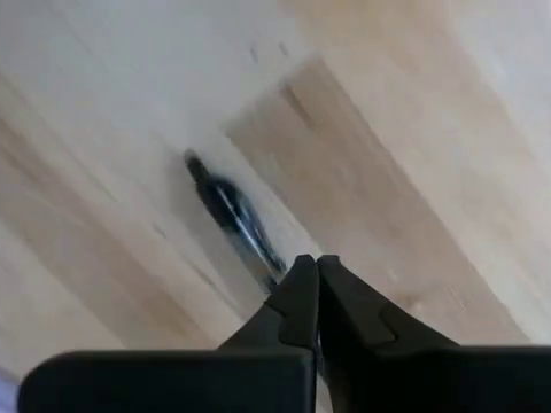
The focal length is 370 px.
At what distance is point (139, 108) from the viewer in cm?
13.6

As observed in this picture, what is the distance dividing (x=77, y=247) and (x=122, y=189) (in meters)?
0.03

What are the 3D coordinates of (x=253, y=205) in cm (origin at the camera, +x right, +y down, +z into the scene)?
(-0.8, 0.0, 14.4)

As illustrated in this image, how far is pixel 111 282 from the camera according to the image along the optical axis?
14.8 centimetres

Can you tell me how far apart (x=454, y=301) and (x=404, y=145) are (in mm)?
69

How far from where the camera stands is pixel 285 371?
0.113ft

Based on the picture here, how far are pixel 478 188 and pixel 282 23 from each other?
97 mm

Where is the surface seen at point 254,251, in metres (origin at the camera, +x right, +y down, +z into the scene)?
(-0.008, 0.018, 0.147)

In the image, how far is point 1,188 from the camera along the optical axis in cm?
14.0

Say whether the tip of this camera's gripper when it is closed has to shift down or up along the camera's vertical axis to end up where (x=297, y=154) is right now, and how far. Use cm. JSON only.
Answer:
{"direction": "up", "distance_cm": 3.8}

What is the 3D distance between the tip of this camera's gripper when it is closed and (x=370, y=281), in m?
0.05

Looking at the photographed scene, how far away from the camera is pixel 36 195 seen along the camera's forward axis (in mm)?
141

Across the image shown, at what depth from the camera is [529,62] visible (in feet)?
0.44

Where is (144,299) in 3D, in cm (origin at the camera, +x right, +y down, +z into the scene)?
(-5.3, 3.8, 15.0)

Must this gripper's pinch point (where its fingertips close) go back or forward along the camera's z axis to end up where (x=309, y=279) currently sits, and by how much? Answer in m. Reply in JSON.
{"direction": "back", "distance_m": 0.023}

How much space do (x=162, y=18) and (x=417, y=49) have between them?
92 millimetres

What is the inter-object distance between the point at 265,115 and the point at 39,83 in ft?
0.27

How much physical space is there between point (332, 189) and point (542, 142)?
8.4cm

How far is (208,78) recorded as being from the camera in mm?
134

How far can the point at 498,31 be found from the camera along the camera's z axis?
0.13 m

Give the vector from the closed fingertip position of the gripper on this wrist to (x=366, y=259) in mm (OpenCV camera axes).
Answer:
(24, 3, 40)

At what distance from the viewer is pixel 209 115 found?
13.7 centimetres
